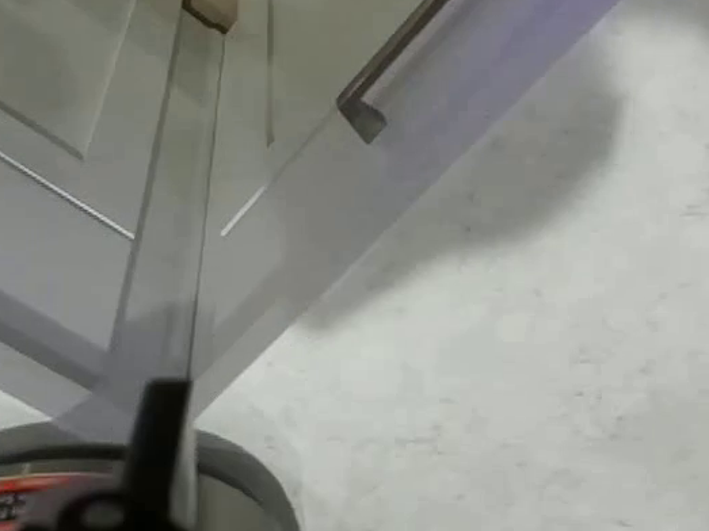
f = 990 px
How far is the spot at pixel (495,386) from where the picture was taken in millimeters?
Answer:
The image puts the spot at pixel (495,386) at a depth of 523 millimetres.
Find the difference in distance from the camera, the spot at pixel (263,90) versus the spot at pixel (477,332). Measure in millimeters.
Answer:
The depth of the spot at pixel (263,90) minus the depth of the spot at pixel (477,332) comes out to 397 millimetres.
What distance is the spot at pixel (515,496) from the camera at in millimeters?
Answer:
Judging by eye, the spot at pixel (515,496) is 569 millimetres from the camera.
Distance of the spot at pixel (528,256) from the lens in millimeters?
Answer:
The distance between the lens and the spot at pixel (528,256) is 480 millimetres.
The spot at pixel (107,207) and the spot at pixel (263,90): distance in millimeters?
Answer:
Taking depth into account, the spot at pixel (107,207) and the spot at pixel (263,90) are 218 millimetres apart.
between the spot at pixel (107,207) and the spot at pixel (403,512) which is further from camera
Answer:
Of the spot at pixel (107,207) and the spot at pixel (403,512), the one sitting further away is the spot at pixel (107,207).
